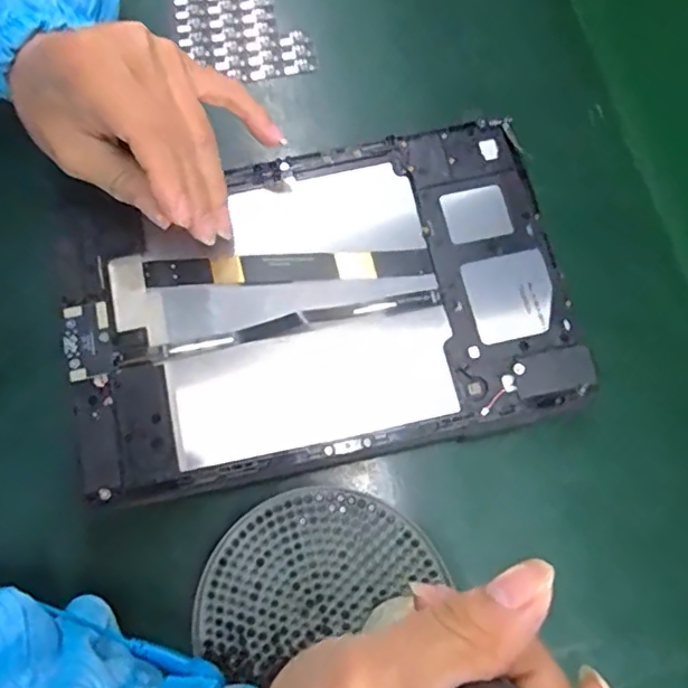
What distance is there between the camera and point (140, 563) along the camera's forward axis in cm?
30.3

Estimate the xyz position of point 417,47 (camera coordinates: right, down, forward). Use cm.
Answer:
(4.5, -18.0, 38.4)

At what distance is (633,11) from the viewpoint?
387 mm

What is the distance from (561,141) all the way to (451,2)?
0.113 metres

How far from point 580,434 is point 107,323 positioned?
230mm

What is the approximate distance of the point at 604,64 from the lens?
1.249ft

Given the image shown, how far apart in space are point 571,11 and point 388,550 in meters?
0.330

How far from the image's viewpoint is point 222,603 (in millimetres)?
295

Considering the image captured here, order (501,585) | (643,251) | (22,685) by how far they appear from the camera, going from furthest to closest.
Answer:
(643,251)
(22,685)
(501,585)

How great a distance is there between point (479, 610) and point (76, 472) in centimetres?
21.7

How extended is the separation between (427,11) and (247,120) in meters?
0.166

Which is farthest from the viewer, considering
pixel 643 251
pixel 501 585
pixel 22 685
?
pixel 643 251

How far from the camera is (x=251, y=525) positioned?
0.303 m

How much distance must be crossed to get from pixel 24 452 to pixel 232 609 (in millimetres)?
129

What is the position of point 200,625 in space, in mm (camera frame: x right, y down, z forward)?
(-65, 127, 292)

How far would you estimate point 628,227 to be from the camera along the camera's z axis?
14.10 inches

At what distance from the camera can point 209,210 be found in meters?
0.287

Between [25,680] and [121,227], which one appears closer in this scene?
[25,680]

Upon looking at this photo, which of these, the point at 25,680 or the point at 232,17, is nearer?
the point at 25,680

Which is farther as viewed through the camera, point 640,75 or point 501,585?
point 640,75

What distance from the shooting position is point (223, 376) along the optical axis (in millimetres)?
495

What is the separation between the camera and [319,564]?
301 millimetres

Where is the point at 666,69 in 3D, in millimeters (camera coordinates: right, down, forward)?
(187, -160, 376)
